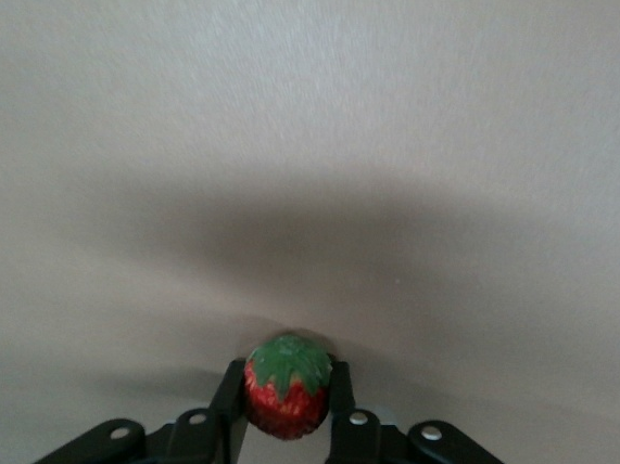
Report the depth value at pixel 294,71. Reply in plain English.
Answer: Along the camera's viewing axis, pixel 294,71 is 5.2 inches out.
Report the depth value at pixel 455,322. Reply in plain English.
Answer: Along the camera's viewing axis, pixel 455,322 is 5.9 inches out.
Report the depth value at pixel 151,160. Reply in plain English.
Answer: Along the camera's viewing axis, pixel 151,160 is 5.5 inches out.
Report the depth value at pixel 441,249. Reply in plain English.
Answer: Along the camera's viewing axis, pixel 441,249 is 5.7 inches out.
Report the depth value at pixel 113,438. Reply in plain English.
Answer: Along the camera's viewing axis, pixel 113,438 is 4.2 inches out.
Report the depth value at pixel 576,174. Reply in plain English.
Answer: Along the camera's viewing axis, pixel 576,174 is 5.4 inches out.
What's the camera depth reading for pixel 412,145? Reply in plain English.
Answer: In this image, the depth of pixel 412,145 is roughly 5.4 inches.
